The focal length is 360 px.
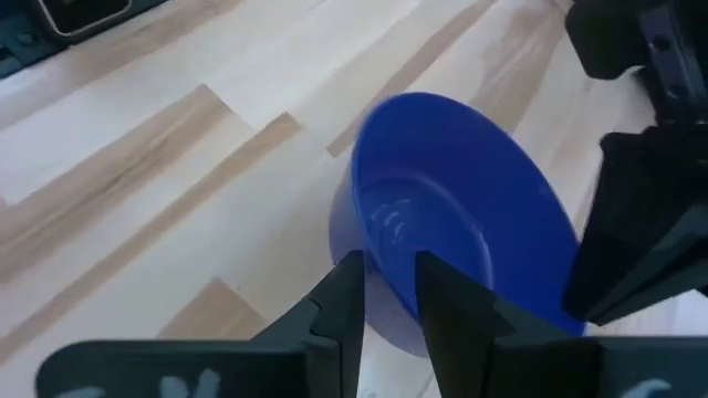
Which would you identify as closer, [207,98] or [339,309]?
[339,309]

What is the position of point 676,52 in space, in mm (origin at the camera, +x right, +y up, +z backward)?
(113, 52, -126)

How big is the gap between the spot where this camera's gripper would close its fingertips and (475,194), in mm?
89

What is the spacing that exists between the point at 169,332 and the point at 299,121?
0.441ft

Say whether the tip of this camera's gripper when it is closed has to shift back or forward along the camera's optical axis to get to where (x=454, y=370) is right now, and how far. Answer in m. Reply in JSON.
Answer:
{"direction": "back", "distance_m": 0.034}

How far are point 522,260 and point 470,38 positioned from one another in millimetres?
222

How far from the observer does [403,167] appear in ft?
0.558

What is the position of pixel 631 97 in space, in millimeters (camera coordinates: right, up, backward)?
(297, 111, -384)

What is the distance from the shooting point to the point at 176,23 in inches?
8.27

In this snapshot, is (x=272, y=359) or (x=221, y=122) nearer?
(x=272, y=359)

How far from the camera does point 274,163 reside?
8.21 inches

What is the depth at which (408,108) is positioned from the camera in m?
0.153

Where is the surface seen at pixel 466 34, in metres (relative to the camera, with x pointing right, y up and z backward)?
(0.095, 0.144, -0.310)

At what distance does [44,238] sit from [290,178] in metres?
0.114

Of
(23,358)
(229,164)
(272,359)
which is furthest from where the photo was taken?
(229,164)

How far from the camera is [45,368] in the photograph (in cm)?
3.6

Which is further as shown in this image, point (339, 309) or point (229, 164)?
point (229, 164)

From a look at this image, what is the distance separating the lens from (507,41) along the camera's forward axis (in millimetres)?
329

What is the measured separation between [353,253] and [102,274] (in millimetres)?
124

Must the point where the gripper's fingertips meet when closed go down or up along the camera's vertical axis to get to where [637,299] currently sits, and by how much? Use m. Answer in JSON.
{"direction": "down", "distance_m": 0.020}

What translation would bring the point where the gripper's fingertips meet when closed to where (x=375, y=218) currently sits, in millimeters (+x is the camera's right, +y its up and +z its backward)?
(-2, 11, -49)

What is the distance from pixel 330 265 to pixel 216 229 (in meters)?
0.063

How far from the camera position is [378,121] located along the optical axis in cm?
14.4

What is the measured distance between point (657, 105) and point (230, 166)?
7.88 inches

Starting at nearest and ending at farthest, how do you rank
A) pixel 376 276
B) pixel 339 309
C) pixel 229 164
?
pixel 339 309 → pixel 376 276 → pixel 229 164

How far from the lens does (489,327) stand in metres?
0.062

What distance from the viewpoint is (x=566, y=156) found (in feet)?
1.028
